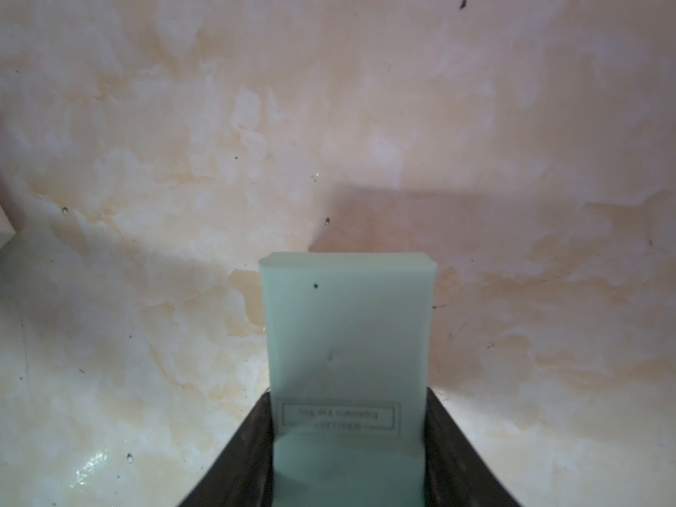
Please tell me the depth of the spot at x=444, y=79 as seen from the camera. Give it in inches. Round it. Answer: about 4 in
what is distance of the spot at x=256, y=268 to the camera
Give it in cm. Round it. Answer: about 13 cm
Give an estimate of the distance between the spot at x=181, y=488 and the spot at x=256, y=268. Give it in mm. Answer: about 116 mm
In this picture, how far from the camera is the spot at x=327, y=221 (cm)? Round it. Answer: about 13 cm
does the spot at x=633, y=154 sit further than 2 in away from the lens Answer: yes
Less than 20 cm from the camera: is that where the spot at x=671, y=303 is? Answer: yes
